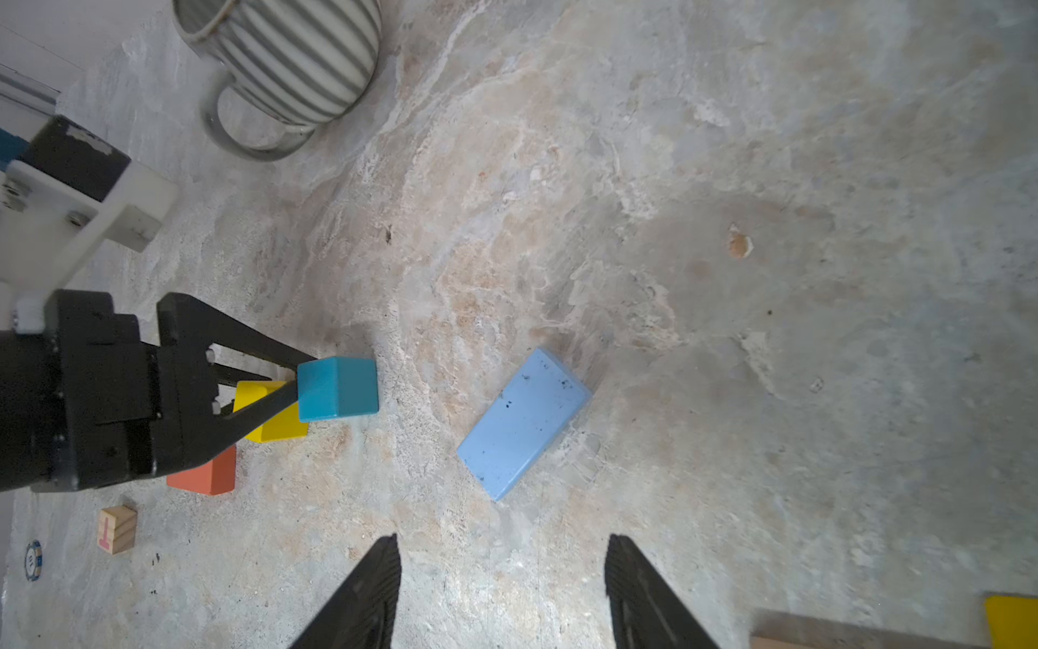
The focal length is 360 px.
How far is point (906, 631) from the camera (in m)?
0.11
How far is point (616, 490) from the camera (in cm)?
15.3
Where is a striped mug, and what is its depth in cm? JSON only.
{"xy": [292, 56], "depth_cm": 18.4}
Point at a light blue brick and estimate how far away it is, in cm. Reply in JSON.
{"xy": [521, 424], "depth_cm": 15.7}
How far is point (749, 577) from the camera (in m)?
0.13
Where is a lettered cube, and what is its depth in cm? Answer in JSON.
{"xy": [116, 529], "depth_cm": 30.8}
